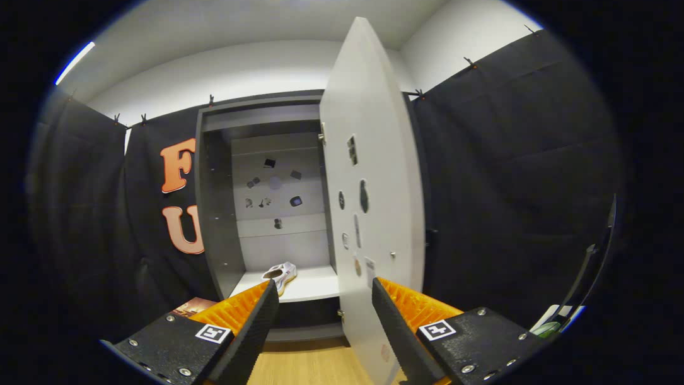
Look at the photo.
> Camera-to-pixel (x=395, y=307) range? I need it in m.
0.104 m
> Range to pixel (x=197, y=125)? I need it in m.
0.436 m
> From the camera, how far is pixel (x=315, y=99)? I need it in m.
0.524 m
